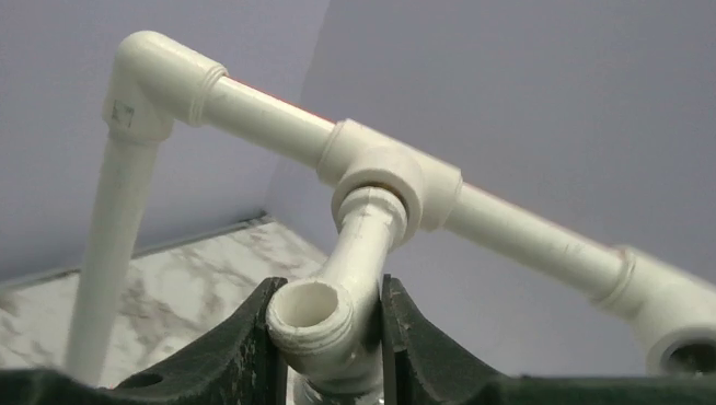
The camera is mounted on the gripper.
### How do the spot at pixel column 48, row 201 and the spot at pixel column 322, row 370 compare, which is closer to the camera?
spot at pixel column 322, row 370

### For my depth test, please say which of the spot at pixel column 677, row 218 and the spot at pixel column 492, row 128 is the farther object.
spot at pixel column 492, row 128

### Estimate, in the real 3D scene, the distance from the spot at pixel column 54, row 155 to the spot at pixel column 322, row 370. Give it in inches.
22.5

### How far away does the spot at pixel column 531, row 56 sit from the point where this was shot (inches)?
25.1

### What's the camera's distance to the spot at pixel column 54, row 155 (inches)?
21.9

